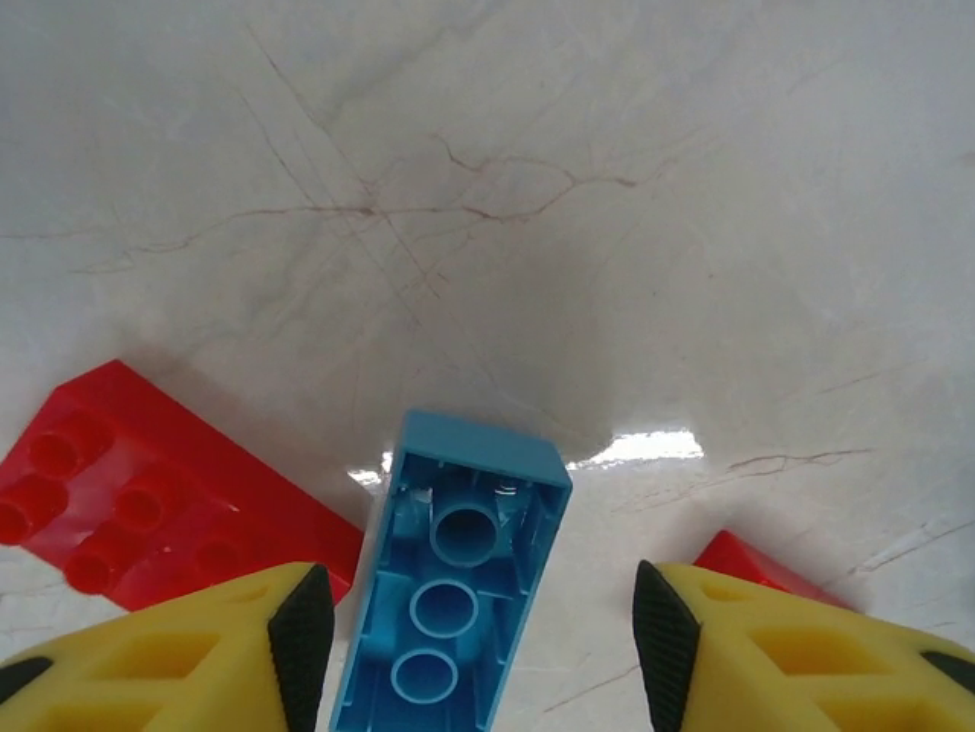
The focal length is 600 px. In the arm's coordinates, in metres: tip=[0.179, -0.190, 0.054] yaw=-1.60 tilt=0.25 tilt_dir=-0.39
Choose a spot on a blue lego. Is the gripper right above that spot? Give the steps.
Blue lego: at (457, 580)
Spot straight below the gripper: (474, 539)
Offset right in the picture ≈ -0.003 m
Offset up in the picture ≈ -0.008 m
Picture right, in the arm's axes = (cos(yaw), sin(yaw)) = (cos(-1.60), sin(-1.60)) = (-0.029, -1.000)
Picture up, in the arm's axes = (-sin(yaw), cos(yaw)) = (1.000, -0.029)
Move = offset right × picture right + offset up × picture up = -0.003 × (-0.029, -1.000) + (-0.008) × (1.000, -0.029) = (-0.008, 0.003) m
New position = tip + move = (0.179, -0.190) + (-0.008, 0.003) = (0.171, -0.187) m
Length of the move = √((-0.008)² + 0.003²) = 0.009 m
Lined up (within 0.02 m)? 0.009 < 0.02, so yes
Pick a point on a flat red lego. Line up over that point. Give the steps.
Flat red lego: at (137, 504)
Spot straight below the gripper: (474, 539)
Offset right in the picture ≈ -0.060 m
Offset up in the picture ≈ 0.008 m
Picture right, in the arm's axes = (cos(yaw), sin(yaw)) = (cos(-1.60), sin(-1.60)) = (-0.029, -1.000)
Picture up, in the arm's axes = (-sin(yaw), cos(yaw)) = (1.000, -0.029)
Move = offset right × picture right + offset up × picture up = -0.060 × (-0.029, -1.000) + 0.008 × (1.000, -0.029) = (0.010, 0.060) m
New position = tip + move = (0.179, -0.190) + (0.010, 0.060) = (0.189, -0.130) m
Length of the move = √(0.010² + 0.060²) = 0.061 m
Already lined up (within 0.02 m)? 0.061 ≥ 0.02, so no
